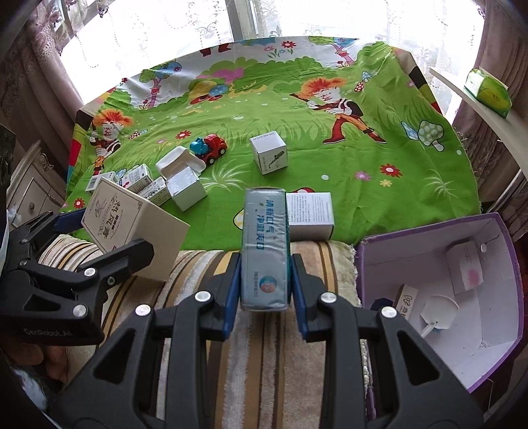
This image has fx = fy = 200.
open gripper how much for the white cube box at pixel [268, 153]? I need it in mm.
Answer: To grasp the white cube box at pixel [268, 153], the gripper must open about 45 mm.
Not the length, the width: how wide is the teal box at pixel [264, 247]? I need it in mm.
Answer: The estimated width of the teal box at pixel [264, 247] is 26 mm.
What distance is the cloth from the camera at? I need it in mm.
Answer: From the lens, the cloth is about 253 mm away.
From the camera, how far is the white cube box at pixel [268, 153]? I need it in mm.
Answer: The white cube box at pixel [268, 153] has a depth from the camera of 264 mm.
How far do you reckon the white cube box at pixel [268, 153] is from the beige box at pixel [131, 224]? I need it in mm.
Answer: Taking depth into account, the white cube box at pixel [268, 153] and the beige box at pixel [131, 224] are 196 mm apart.
